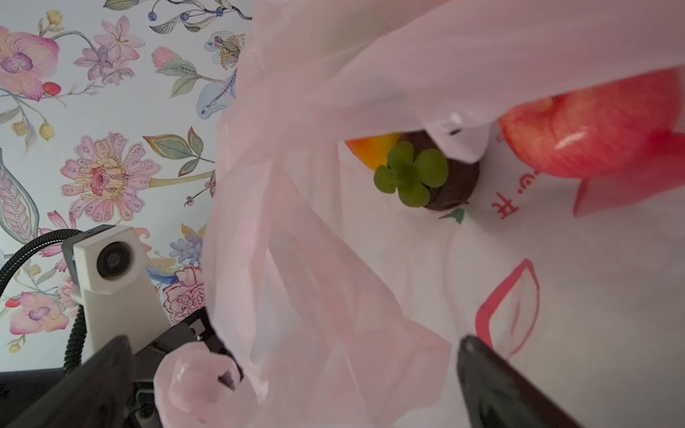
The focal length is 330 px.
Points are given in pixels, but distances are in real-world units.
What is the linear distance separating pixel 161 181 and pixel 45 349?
1.190 ft

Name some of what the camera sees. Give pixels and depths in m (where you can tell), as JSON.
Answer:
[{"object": "brown fruit", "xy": [454, 185], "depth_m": 0.224}, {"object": "orange fruit", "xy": [371, 147]}]

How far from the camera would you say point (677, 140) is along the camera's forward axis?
0.509ft

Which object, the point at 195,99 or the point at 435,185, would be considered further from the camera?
the point at 195,99

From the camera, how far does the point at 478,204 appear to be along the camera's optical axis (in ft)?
0.824

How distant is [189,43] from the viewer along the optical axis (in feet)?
1.588

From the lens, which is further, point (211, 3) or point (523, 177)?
point (211, 3)

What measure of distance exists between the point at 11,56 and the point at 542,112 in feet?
1.980

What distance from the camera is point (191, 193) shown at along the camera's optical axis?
0.594m

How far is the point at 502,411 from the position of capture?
8.9 centimetres

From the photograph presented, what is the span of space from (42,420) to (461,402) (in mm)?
183

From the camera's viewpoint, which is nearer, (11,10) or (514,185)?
(514,185)

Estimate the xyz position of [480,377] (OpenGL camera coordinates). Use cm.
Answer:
(3.4, -3.8, -9.7)

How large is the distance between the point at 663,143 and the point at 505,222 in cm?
9.1

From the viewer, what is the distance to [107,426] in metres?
0.082

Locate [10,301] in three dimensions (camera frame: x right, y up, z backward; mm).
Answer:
(-560, -141, -503)

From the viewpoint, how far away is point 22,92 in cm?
39.4

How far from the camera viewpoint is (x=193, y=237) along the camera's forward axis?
633 mm
